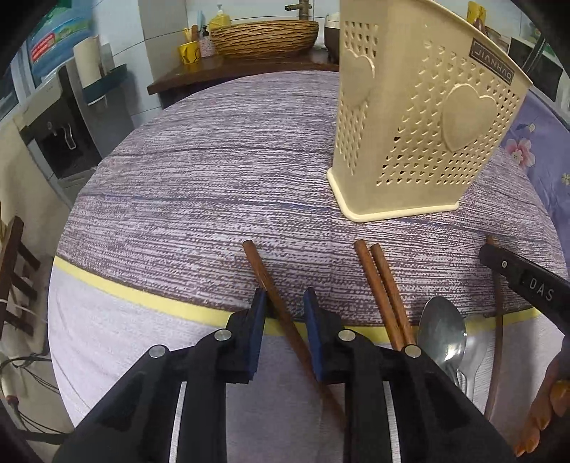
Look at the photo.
camera distance the point at 440,249 minus the point at 277,425 (inches)	2.3
camera distance the point at 407,206 minus the point at 374,151 (inches)	1.9
camera distance the point at 201,140 minus the point at 283,320 (inches)	4.2
the point at 113,145 distance from lens (inches)	22.5
straight-line distance the point at 407,206 to the point at 440,249 (inches)	1.8
